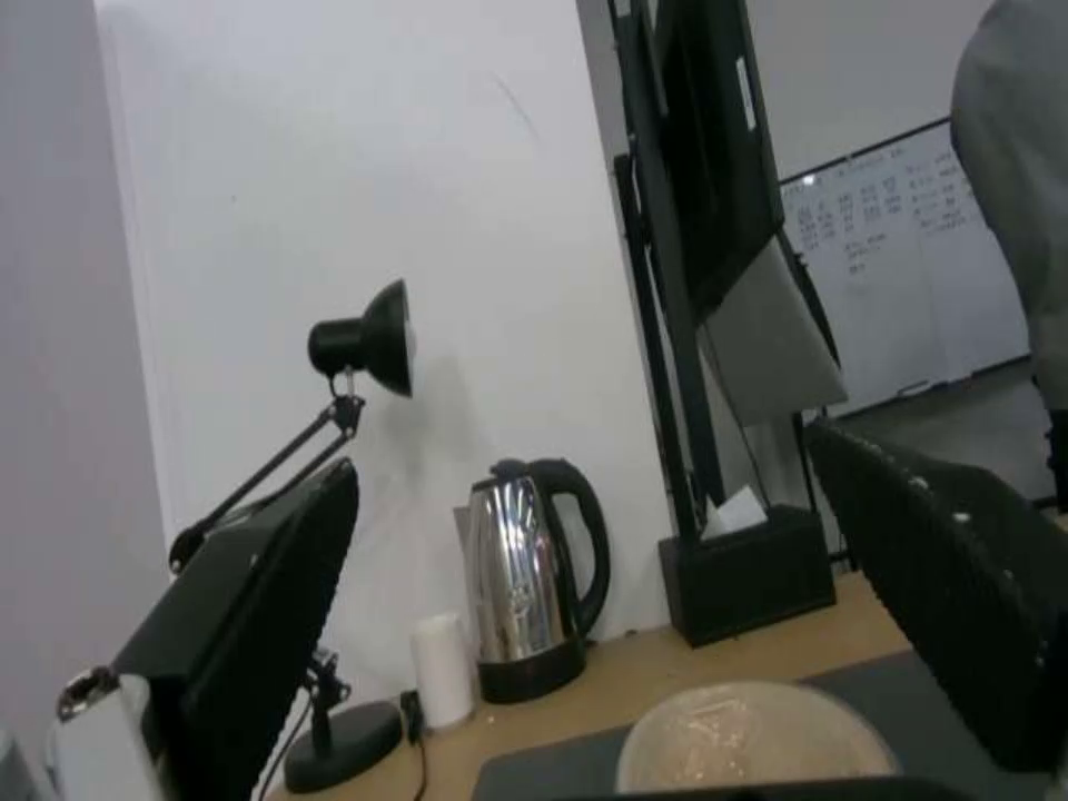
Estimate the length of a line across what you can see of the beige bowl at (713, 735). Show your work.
Actual size ~ 14.8 cm
Opposite edges: (627, 741), (870, 725)
Size in the image = sqrt((870 - 627)**2 + (741 - 725)**2) = 244 px
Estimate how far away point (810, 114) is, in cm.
277.5
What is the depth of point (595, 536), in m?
0.771
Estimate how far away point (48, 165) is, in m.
0.842
